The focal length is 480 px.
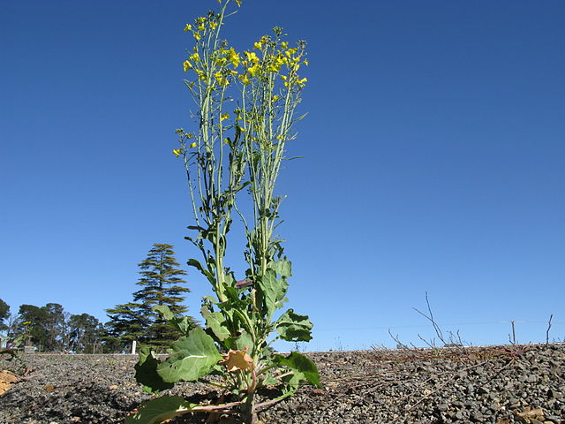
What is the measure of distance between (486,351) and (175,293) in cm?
2395

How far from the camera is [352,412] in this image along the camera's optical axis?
328 cm

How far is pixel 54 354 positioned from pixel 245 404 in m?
7.41

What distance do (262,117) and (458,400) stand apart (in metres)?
2.79

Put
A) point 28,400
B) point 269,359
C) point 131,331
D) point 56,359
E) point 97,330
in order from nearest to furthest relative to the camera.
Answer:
point 269,359 → point 28,400 → point 56,359 → point 131,331 → point 97,330

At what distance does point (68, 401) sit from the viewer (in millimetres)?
4316

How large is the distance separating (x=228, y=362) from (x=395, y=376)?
1.53 meters

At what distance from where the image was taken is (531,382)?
3309mm

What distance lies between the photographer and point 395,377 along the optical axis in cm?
377

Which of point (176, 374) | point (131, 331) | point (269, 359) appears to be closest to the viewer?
point (176, 374)

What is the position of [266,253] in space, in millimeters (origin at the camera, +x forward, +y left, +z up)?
(3832, 131, -337)

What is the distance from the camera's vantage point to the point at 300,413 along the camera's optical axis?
11.2ft

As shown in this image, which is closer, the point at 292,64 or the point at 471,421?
the point at 471,421

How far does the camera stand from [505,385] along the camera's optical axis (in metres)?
3.29

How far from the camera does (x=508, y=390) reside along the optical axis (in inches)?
127

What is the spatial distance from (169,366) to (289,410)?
1103mm

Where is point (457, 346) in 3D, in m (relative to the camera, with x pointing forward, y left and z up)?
(4.62, -1.70, -1.31)

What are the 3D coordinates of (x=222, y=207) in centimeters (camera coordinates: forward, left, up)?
(387, 48, 4)

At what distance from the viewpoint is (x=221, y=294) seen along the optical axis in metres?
3.55

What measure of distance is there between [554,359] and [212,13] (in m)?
4.36

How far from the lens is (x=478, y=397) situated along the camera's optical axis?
3.20 meters

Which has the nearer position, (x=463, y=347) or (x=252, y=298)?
(x=252, y=298)

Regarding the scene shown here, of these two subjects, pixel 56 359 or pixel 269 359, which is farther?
pixel 56 359
